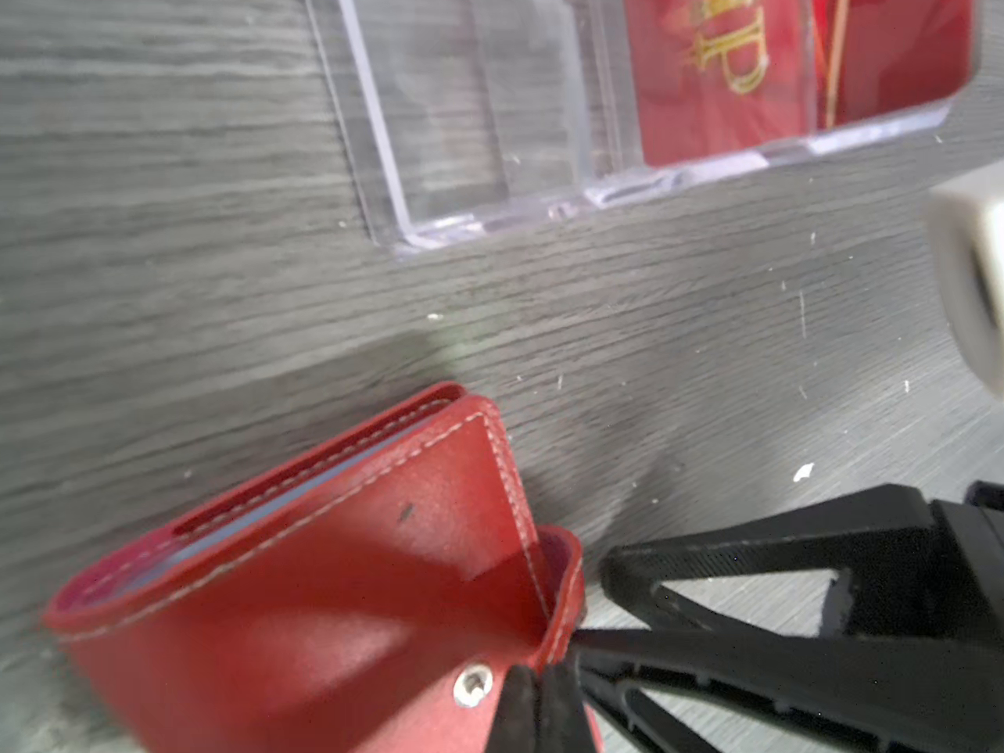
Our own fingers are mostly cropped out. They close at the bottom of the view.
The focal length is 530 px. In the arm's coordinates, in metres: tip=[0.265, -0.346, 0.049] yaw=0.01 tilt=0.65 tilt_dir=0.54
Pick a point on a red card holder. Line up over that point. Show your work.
Red card holder: at (277, 638)
Going straight down, the gripper lands at: (479, 658)
Offset right in the picture ≈ -0.036 m
Offset up in the picture ≈ 0.015 m
Picture right, in the arm's axes = (cos(yaw), sin(yaw)) = (cos(0.01), sin(0.01)) = (1.000, 0.010)
Picture up, in the arm's axes = (-sin(yaw), cos(yaw)) = (-0.010, 1.000)
Move = offset right × picture right + offset up × picture up = -0.036 × (1.000, 0.010) + 0.015 × (-0.010, 1.000) = (-0.036, 0.015) m
Target = tip + move = (0.265, -0.346) + (-0.036, 0.015) = (0.229, -0.331) m
Distance to move = √((-0.036)² + 0.015²) = 0.039 m
Lined up before moving (within 0.02 m)? 0.039 ≥ 0.02, so no
